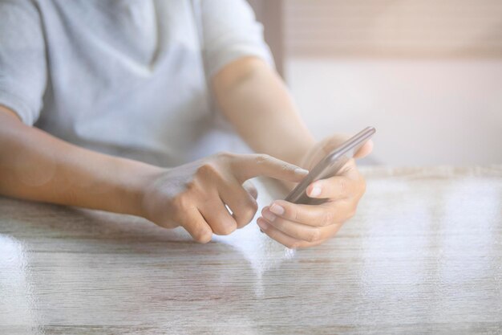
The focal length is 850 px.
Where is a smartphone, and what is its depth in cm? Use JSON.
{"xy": [329, 166], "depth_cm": 91.3}
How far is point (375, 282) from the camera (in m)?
0.923
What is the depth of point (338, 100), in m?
1.279
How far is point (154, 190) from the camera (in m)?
1.013
